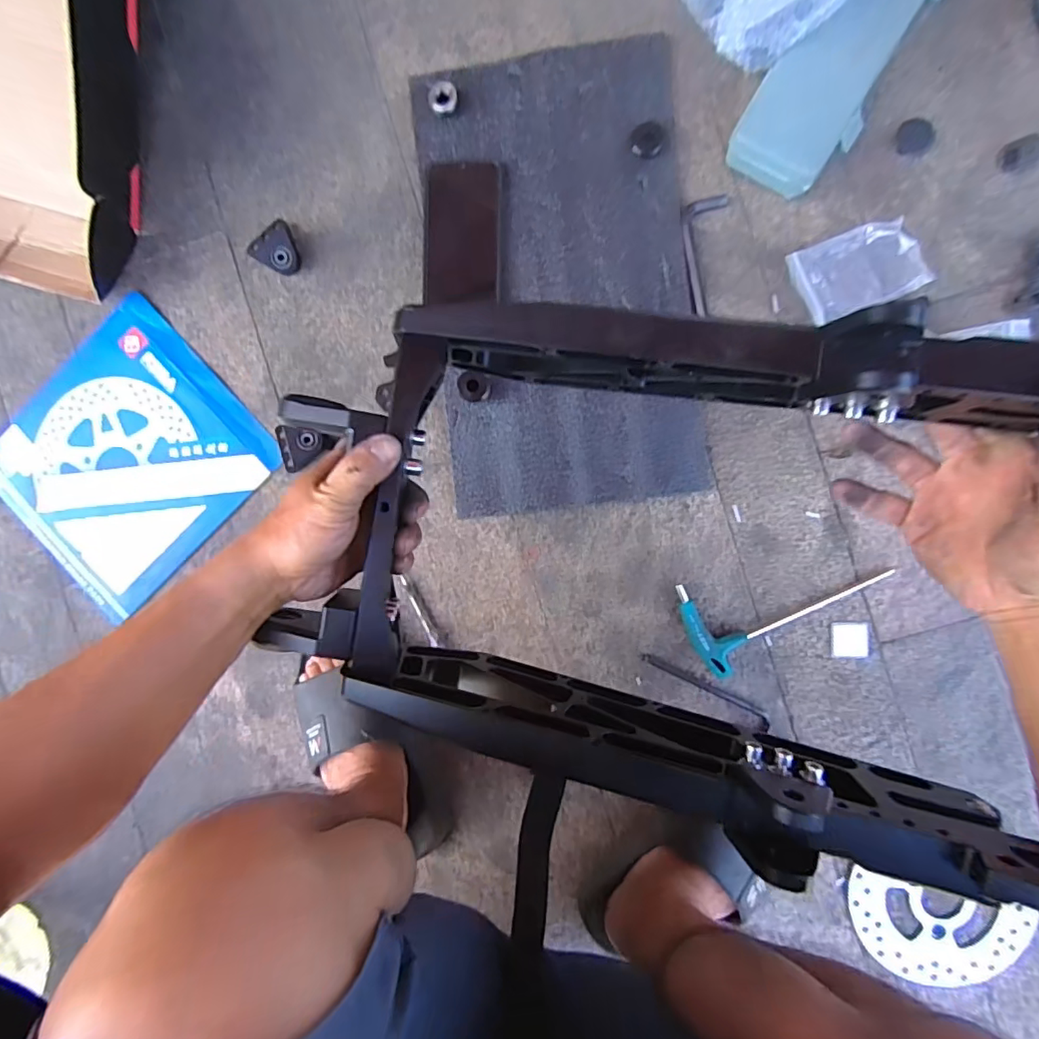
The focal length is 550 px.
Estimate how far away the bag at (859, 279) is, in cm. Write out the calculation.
Endpoints: (795, 289), (920, 248)
Real span ≈ 12.5 cm
Span in the image = √((920 − 795)² + (289 − 248)²) = 132 px
Distance from the camera = focal length × real span / span in the image = 550 × 12.5 / 132 = 52.1 cm
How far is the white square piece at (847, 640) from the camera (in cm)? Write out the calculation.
Endpoints: (830, 640), (869, 640)
Real span ≈ 3.8 cm
Span in the image = 869 − 830 = 39 px
Distance from the camera = focal length × real span / span in the image = 550 × 3.8 / 39 = 53.6 cm
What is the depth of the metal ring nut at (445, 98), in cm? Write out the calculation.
Endpoints: (443, 79), (443, 116)
Real span ≈ 3.6 cm
Span in the image = 116 − 79 = 37 px
Distance from the camera = focal length × real span / span in the image = 550 × 3.6 / 37 = 53.5 cm
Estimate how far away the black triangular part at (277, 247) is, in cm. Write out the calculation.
Endpoints: (261, 232), (298, 272)
Real span ≈ 5.5 cm
Span in the image = √((298 − 261)² + (272 − 232)²) = 54 px
Distance from the camera = focal length × real span / span in the image = 550 × 5.5 / 54 = 56.0 cm
